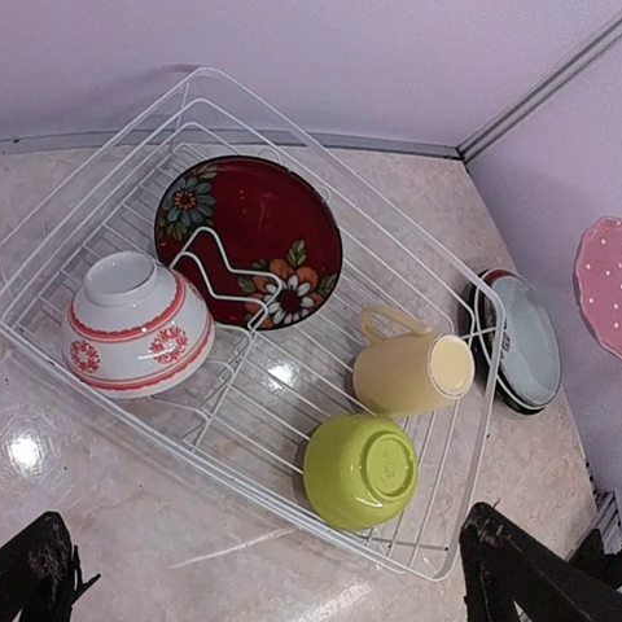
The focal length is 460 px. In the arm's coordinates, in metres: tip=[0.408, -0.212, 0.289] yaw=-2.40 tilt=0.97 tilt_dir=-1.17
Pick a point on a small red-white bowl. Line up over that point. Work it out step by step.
Small red-white bowl: pixel (138, 327)
Spot straight below the gripper: (107, 516)
Gap right in the picture ~ -0.004 m
Gap up in the picture ~ 0.115 m
Picture right, in the arm's axes = (cos(yaw), sin(yaw)) = (cos(-2.40), sin(-2.40)) = (-0.737, -0.675)
Picture up, in the arm's axes = (-sin(yaw), cos(yaw)) = (0.675, -0.737)
Move = gap right * picture right + gap up * picture up = -0.004 * (-0.737, -0.675) + 0.115 * (0.675, -0.737) = (0.081, -0.082) m
New position = tip + move = (0.408, -0.212) + (0.081, -0.082) = (0.489, -0.294) m
Distance to move = sqrt(0.081**2 + (-0.082)**2) = 0.115 m
Lined up already (within 0.02 m)? 0.115 >= 0.02, so no
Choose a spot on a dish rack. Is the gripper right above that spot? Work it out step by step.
Dish rack: pixel (241, 420)
Spot straight below the gripper: (107, 516)
Gap right in the picture ~ 0.114 m
Gap up in the picture ~ 0.090 m
Picture right, in the arm's axes = (cos(yaw), sin(yaw)) = (cos(-2.40), sin(-2.40)) = (-0.737, -0.675)
Picture up, in the arm's axes = (-sin(yaw), cos(yaw)) = (0.675, -0.737)
Move = gap right * picture right + gap up * picture up = 0.114 * (-0.737, -0.675) + 0.090 * (0.675, -0.737) = (-0.023, -0.143) m
New position = tip + move = (0.408, -0.212) + (-0.023, -0.143) = (0.385, -0.355) m
Distance to move = sqrt((-0.023)**2 + (-0.143)**2) = 0.145 m
Lined up (within 0.02 m)? 0.145 >= 0.02, so no
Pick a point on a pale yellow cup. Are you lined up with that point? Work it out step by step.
Pale yellow cup: pixel (415, 372)
Spot straight below the gripper: (107, 516)
Gap right in the picture ~ 0.228 m
Gap up in the picture ~ 0.115 m
Picture right, in the arm's axes = (cos(yaw), sin(yaw)) = (cos(-2.40), sin(-2.40)) = (-0.737, -0.675)
Picture up, in the arm's axes = (-sin(yaw), cos(yaw)) = (0.675, -0.737)
Move = gap right * picture right + gap up * picture up = 0.228 * (-0.737, -0.675) + 0.115 * (0.675, -0.737) = (-0.090, -0.239) m
New position = tip + move = (0.408, -0.212) + (-0.090, -0.239) = (0.318, -0.451) m
Distance to move = sqrt((-0.090)**2 + (-0.239)**2) = 0.255 m
Lined up (within 0.02 m)? 0.255 >= 0.02, so no
